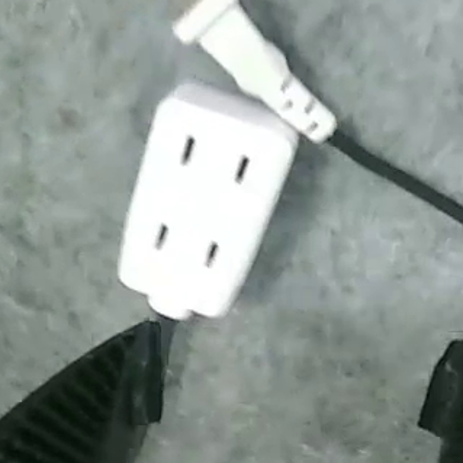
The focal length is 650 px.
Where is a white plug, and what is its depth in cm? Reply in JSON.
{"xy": [218, 153], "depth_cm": 14.2}
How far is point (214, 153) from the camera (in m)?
0.142
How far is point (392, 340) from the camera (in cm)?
17.5
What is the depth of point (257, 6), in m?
0.143
